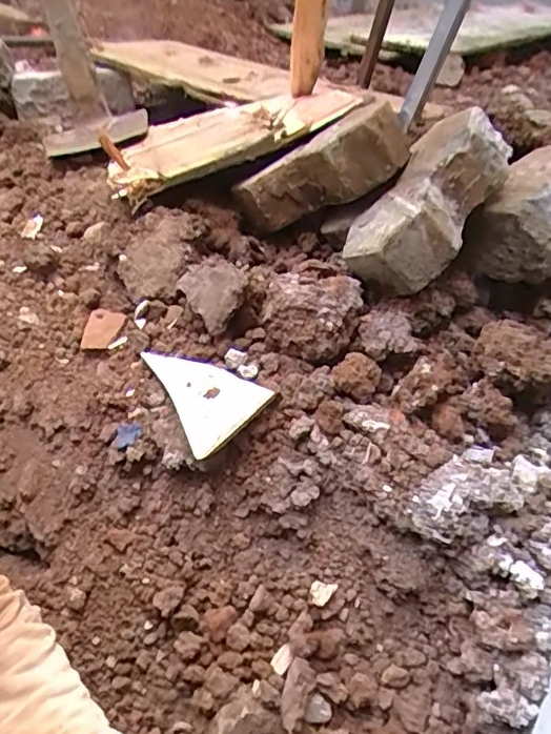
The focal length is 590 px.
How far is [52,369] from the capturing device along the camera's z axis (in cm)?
58.0

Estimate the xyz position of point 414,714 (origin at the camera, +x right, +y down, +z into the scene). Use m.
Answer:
(0.106, 0.265, 0.449)

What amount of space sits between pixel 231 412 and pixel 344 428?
0.097m

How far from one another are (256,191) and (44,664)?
1.621ft

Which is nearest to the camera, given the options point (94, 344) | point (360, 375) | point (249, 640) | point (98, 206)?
point (249, 640)

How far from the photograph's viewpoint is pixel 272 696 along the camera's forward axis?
1.491 ft

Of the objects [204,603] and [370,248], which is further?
[370,248]

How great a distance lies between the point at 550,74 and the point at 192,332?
1.388m

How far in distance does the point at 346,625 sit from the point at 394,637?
0.043 metres

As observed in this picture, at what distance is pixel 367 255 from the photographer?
55.5cm

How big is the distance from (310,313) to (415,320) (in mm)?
118

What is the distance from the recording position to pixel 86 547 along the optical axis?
0.519 meters

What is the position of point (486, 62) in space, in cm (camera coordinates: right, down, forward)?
(51.0, -73.6, 142.6)

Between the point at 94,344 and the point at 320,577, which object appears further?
the point at 94,344

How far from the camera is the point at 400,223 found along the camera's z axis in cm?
54.3

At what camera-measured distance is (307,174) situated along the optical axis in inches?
24.57

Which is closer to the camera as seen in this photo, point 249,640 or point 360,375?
point 249,640

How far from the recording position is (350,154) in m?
0.589

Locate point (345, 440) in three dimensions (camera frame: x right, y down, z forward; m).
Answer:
(0.059, 0.062, 0.501)

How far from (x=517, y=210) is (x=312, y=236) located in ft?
0.719

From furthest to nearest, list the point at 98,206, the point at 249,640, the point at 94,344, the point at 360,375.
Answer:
the point at 98,206
the point at 94,344
the point at 360,375
the point at 249,640

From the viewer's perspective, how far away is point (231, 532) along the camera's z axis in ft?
1.645

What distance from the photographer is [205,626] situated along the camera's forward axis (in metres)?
0.474
